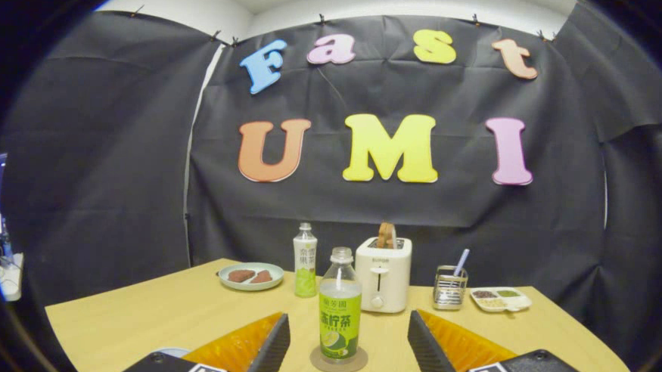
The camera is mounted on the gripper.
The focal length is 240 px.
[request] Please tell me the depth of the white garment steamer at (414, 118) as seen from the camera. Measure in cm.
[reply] can't see any white garment steamer
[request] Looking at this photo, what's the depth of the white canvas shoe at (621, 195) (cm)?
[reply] can't see any white canvas shoe
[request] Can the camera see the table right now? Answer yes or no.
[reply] yes
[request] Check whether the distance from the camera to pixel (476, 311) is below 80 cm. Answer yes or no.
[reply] yes
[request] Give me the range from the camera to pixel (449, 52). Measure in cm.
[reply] 76.4 cm
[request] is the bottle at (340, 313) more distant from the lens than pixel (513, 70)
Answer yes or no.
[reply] no
